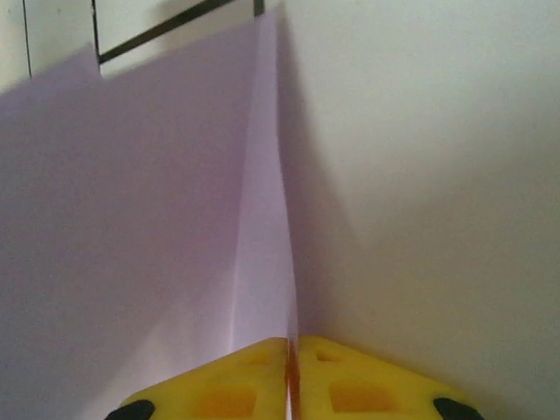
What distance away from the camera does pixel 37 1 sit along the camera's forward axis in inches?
8.47

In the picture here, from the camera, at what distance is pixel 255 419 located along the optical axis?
60 millimetres

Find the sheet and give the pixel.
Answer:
(107,223)

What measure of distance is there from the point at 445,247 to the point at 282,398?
3.8 cm

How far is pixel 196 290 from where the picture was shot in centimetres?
11.8

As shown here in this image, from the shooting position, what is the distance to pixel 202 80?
0.345 feet

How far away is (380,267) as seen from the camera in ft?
0.268

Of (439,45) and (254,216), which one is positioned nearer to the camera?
(439,45)

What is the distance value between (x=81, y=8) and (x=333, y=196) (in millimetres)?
155

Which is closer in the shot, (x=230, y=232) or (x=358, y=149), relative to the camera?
(x=358, y=149)

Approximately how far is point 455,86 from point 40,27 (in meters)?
0.230

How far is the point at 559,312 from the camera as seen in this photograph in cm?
6.0

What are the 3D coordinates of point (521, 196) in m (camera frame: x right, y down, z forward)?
(0.037, -0.002, 0.062)

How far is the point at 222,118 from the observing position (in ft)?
0.339

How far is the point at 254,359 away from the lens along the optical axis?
80 millimetres

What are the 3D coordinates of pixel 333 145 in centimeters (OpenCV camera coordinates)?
(1.1, -1.4, 8.7)

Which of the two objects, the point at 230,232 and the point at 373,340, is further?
the point at 230,232
